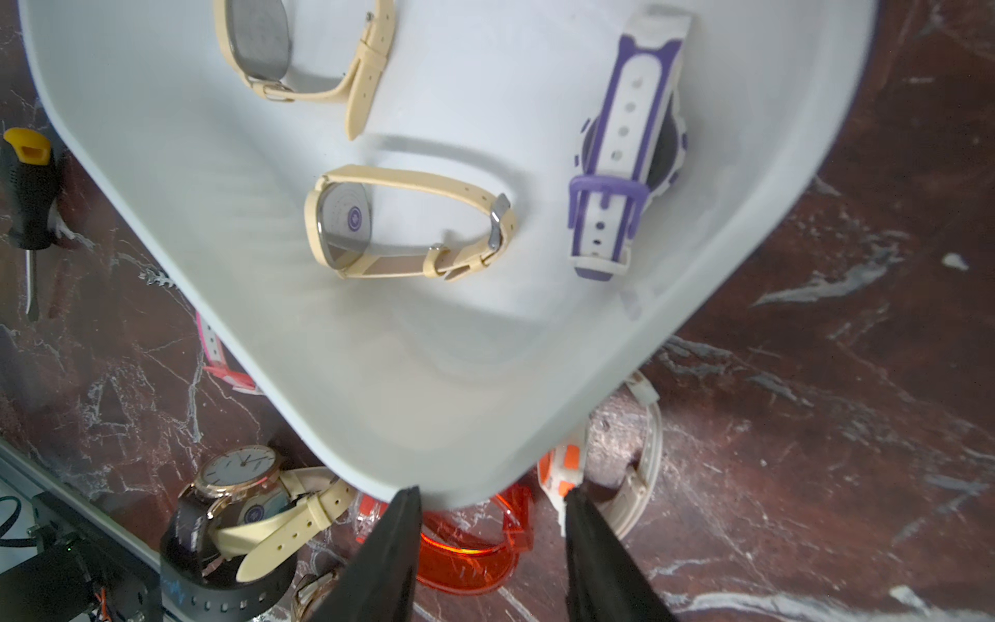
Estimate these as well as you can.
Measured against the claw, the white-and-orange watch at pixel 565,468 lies right.
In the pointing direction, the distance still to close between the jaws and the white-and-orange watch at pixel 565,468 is 18 millimetres.
